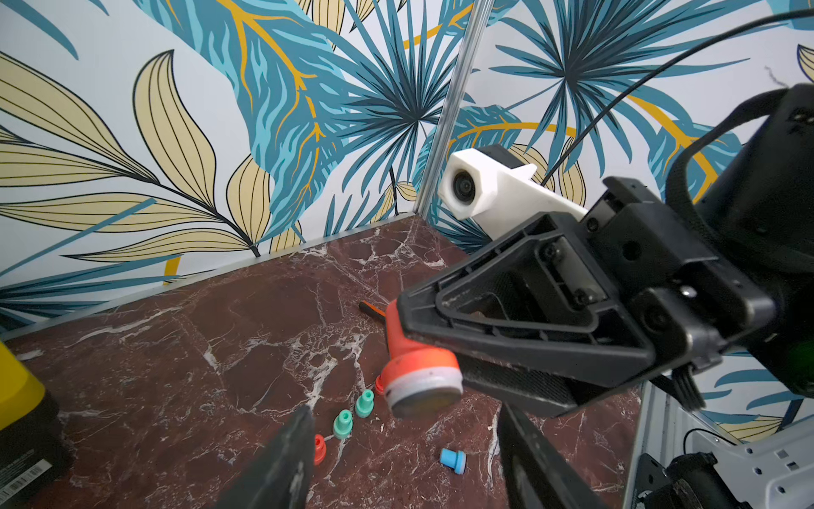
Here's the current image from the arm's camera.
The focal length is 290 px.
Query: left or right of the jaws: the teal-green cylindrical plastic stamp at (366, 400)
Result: left
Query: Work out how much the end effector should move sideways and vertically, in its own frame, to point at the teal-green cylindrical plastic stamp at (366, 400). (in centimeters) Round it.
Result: 6 to the left; 27 down
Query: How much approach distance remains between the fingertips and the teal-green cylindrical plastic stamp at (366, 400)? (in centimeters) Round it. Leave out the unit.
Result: 21
